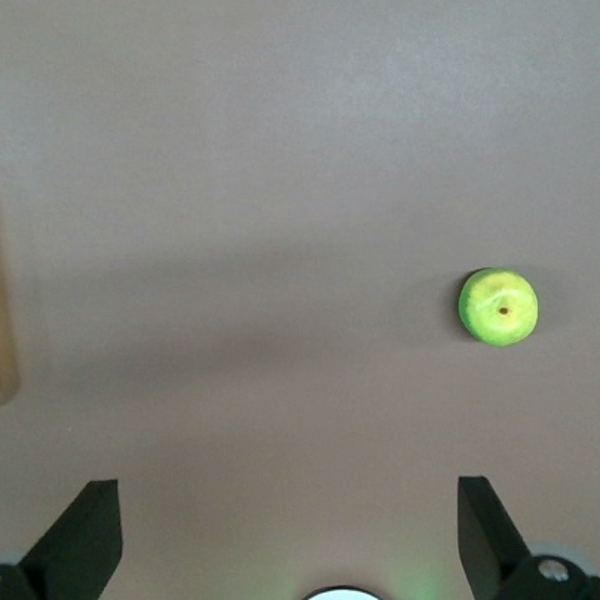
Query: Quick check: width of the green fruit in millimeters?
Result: 77
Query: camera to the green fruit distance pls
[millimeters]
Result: 578
